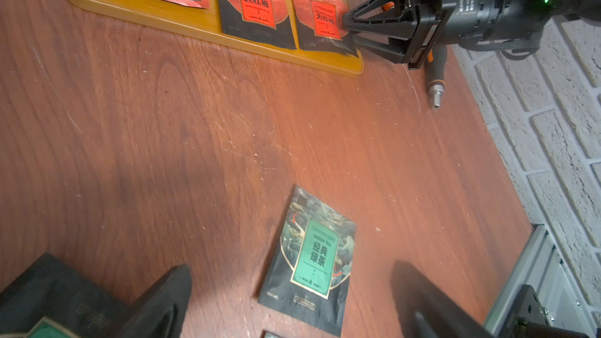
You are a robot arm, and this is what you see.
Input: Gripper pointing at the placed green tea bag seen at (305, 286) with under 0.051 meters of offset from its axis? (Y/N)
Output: N
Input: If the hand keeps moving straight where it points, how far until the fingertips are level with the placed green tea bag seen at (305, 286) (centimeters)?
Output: 5.4
